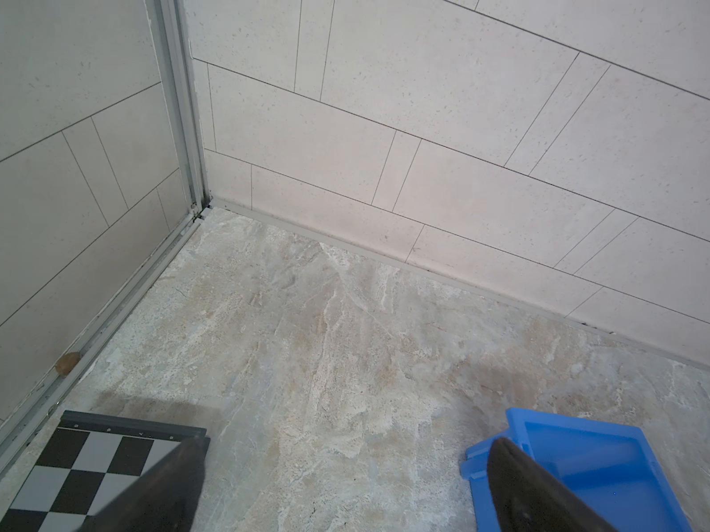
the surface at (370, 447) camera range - 32.5 centimetres
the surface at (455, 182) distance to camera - 43.7 centimetres
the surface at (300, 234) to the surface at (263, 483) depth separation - 21.8 centimetres
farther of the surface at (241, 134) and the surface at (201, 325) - the surface at (241, 134)
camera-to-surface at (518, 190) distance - 42.5 centimetres
